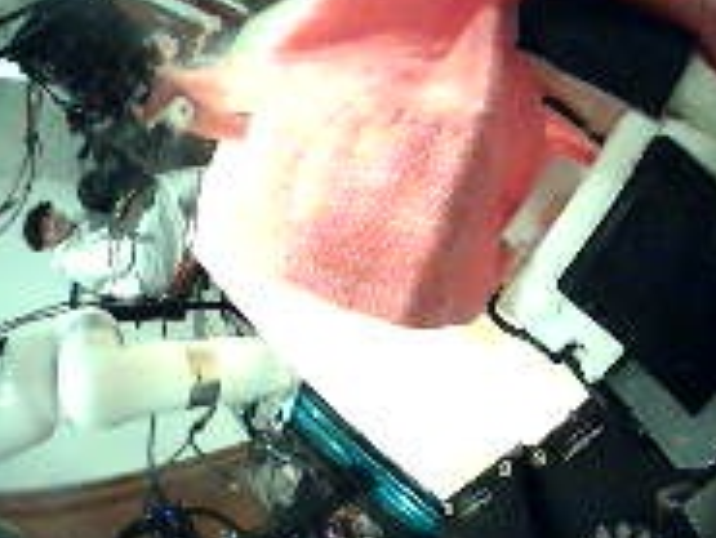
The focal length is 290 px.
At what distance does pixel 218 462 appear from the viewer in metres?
1.361

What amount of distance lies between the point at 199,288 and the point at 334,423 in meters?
1.440

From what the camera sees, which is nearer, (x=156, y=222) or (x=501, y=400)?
(x=501, y=400)

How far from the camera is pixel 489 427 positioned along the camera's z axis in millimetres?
211

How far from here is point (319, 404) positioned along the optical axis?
40.7 centimetres

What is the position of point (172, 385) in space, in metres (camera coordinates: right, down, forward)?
(-0.233, 0.132, 0.314)

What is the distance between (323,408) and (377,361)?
0.550 ft

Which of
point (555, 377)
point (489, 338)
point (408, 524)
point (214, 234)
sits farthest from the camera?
point (214, 234)

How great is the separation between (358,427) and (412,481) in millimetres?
104

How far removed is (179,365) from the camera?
331 mm

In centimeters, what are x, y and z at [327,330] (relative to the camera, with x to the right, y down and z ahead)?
(-3.9, 7.3, 34.8)

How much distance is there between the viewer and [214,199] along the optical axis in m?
0.627

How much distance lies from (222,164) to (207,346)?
1.418ft

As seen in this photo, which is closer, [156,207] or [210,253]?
[210,253]

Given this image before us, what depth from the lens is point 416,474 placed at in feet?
0.813

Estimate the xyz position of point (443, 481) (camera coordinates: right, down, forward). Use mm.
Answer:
(76, 205, 228)

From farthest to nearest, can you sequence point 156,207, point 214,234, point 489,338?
point 156,207 → point 214,234 → point 489,338

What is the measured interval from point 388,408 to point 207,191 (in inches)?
25.38

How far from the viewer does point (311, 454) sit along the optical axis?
0.411 metres

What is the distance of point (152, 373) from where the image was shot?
0.989 feet

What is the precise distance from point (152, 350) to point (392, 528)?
0.390 metres

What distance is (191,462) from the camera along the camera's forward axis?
49.65 inches

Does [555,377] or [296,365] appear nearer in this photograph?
[555,377]
